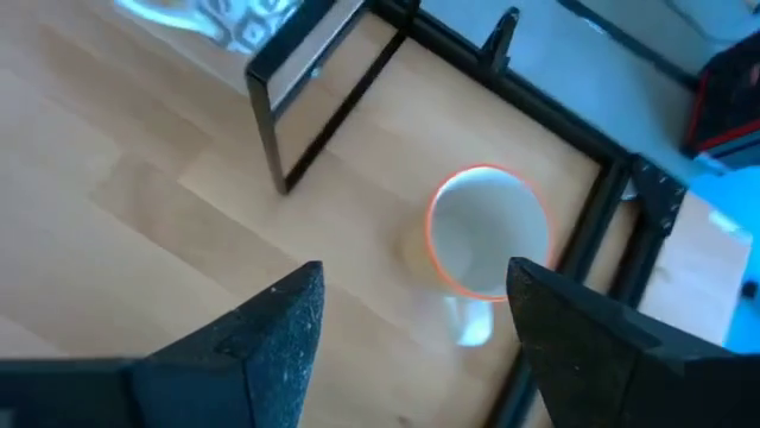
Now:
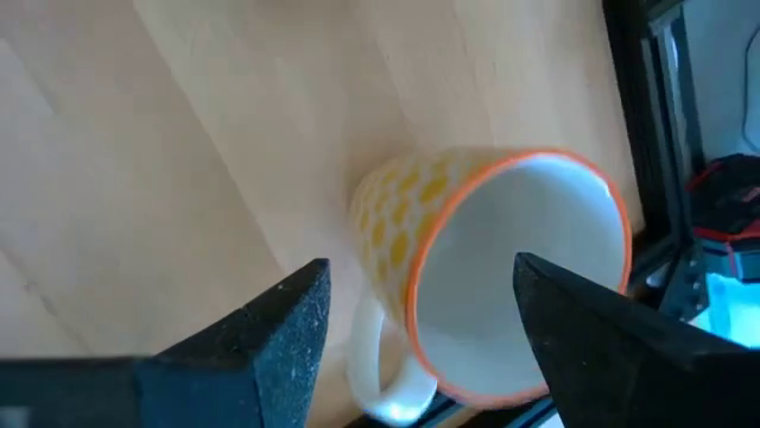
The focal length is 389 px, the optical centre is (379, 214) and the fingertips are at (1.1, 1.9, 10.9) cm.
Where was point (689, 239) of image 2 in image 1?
[631, 158]
